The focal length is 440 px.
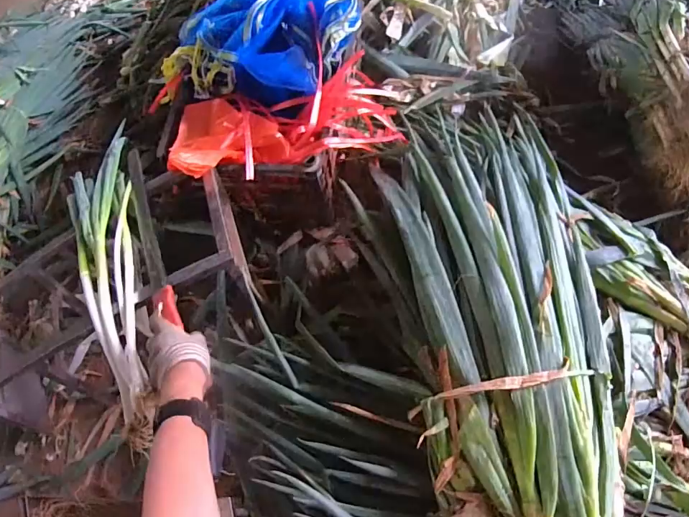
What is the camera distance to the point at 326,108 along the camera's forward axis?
773mm

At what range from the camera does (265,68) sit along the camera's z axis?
0.781 meters

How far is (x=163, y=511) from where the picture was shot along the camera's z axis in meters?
0.271

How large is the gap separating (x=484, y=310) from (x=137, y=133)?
124.1cm

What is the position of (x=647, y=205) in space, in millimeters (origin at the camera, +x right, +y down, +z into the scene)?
(781, -167, 967)

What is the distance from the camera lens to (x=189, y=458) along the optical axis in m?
0.337

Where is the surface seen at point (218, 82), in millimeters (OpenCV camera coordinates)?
(-274, -361, 841)

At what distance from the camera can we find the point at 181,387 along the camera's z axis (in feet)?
1.469

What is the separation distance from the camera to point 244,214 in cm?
101.1

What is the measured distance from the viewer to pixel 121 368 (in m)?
0.544

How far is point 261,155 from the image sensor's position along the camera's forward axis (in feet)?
2.642

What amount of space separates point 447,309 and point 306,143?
39.9 centimetres

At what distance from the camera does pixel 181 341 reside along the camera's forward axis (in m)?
0.497

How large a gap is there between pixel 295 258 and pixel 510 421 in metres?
0.611

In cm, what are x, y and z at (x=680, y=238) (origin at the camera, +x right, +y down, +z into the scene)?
(82.3, -7.8, 87.6)
